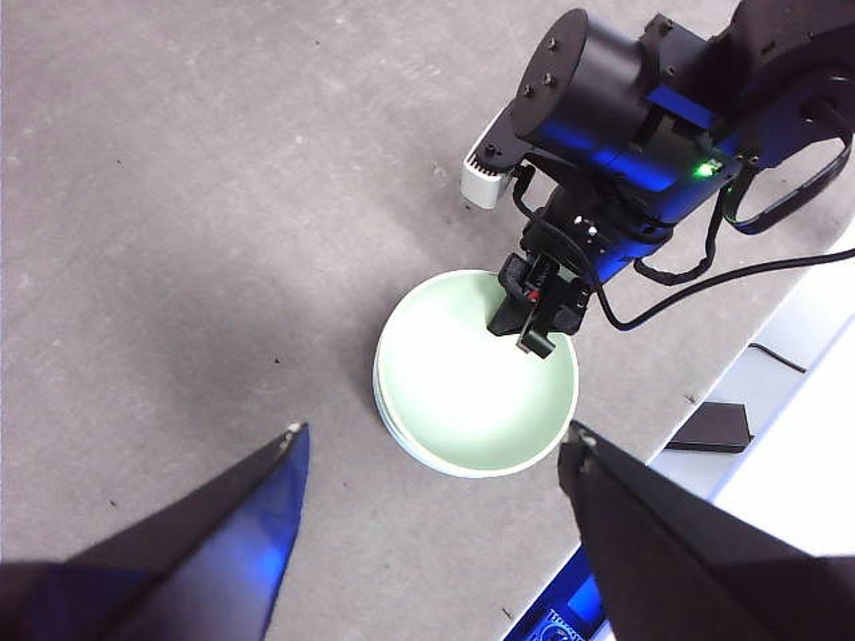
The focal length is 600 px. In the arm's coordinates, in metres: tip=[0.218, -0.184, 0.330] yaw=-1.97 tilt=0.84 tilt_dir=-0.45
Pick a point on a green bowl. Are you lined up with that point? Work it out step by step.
Green bowl: at (473, 406)
Spot straight below the gripper: (414, 576)
Offset right in the image ≈ 0.042 m
Offset up in the image ≈ 0.114 m
Image right, in the arm's axes = (cos(yaw), sin(yaw)) = (cos(-1.97), sin(-1.97)) = (-0.389, -0.921)
Image up, in the arm's axes = (-sin(yaw), cos(yaw)) = (0.921, -0.389)
Move = offset right × image right + offset up × image up = 0.042 × (-0.389, -0.921) + 0.114 × (0.921, -0.389) = (0.089, -0.083) m
Goal = tip + move = (0.218, -0.184) + (0.089, -0.083) = (0.307, -0.267) m
Length of the move = √(0.089² + (-0.083)²) = 0.122 m
Lined up (within 0.02 m)? 0.122 ≥ 0.02, so no
